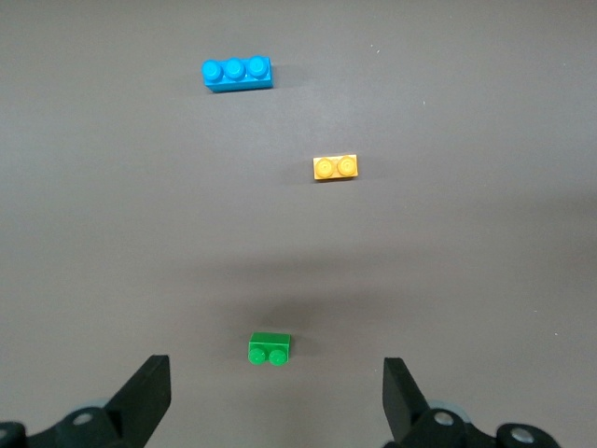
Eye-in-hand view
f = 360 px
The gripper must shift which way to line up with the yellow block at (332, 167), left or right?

right

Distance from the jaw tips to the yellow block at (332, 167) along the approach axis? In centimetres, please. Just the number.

36.7

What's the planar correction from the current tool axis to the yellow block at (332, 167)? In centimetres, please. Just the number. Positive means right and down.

5.4, -11.7

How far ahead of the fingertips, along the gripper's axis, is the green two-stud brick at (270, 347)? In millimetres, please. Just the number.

394

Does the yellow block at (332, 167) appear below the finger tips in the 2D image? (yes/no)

no

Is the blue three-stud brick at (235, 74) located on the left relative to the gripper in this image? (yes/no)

yes

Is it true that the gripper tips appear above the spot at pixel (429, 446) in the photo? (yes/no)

yes

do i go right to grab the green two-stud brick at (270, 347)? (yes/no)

no

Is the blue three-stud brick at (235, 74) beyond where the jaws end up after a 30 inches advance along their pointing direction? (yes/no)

no

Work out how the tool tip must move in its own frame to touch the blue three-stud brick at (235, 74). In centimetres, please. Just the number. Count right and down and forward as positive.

-8.1, -24.4, 35.5

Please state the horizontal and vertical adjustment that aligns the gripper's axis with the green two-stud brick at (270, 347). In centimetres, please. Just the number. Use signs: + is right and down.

-3.9, 16.2

